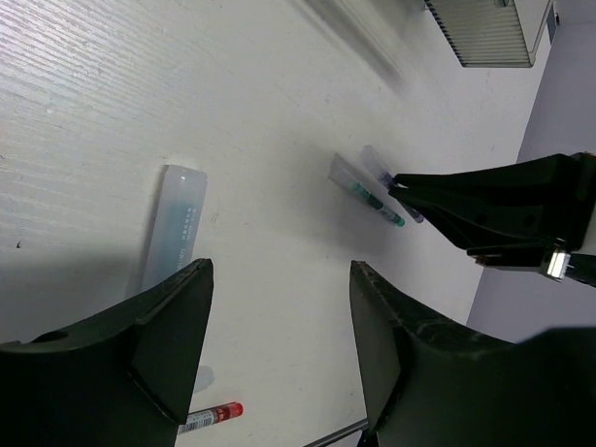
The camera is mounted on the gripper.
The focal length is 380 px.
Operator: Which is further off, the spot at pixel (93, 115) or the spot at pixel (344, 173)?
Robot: The spot at pixel (344, 173).
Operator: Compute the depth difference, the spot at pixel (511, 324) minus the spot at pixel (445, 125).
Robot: 10.9in.
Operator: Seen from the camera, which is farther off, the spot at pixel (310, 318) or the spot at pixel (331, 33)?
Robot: The spot at pixel (310, 318).
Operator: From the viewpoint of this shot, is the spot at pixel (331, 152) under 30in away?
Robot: Yes.
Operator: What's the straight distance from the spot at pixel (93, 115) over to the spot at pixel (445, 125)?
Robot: 15.1in.
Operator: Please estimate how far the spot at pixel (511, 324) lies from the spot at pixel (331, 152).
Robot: 24.2in.
